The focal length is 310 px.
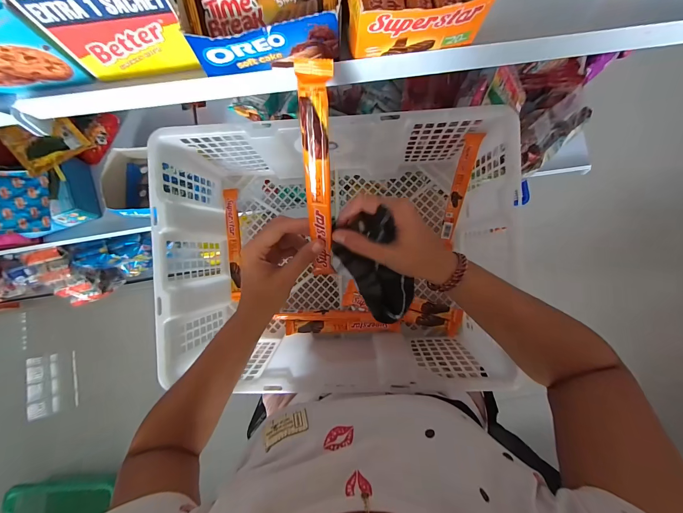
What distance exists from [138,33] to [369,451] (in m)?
0.39

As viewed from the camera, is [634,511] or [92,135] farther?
[92,135]

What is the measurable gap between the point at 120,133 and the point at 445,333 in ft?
2.60

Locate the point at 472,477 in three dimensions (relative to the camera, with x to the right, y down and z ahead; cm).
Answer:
(9.9, 16.6, 22.9)

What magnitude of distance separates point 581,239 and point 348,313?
1.82 m

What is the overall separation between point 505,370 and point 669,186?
1504 millimetres

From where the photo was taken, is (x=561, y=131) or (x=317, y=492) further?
(x=561, y=131)

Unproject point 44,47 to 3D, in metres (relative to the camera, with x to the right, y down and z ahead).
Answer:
(-0.228, -0.160, 0.234)

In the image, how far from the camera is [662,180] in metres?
1.29

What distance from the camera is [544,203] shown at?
190.1 centimetres

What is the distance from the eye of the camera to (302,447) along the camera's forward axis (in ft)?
0.87

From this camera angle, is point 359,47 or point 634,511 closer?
point 634,511

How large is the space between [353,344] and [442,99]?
47.0cm

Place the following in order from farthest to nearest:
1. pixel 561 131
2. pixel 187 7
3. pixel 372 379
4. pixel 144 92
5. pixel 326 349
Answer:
pixel 561 131
pixel 326 349
pixel 372 379
pixel 144 92
pixel 187 7

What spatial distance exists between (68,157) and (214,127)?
0.43 metres

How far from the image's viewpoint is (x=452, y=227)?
0.51 meters

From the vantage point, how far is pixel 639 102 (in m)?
1.30

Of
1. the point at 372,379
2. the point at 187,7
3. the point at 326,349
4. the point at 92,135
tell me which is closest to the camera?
the point at 187,7

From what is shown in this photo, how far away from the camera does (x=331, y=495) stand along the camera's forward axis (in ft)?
0.76

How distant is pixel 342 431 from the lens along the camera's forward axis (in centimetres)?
28.2

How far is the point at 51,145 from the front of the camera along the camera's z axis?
0.59m

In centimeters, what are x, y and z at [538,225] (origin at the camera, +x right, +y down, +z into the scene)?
(128.7, -20.1, 200.0)

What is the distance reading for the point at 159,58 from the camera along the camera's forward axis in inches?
10.33
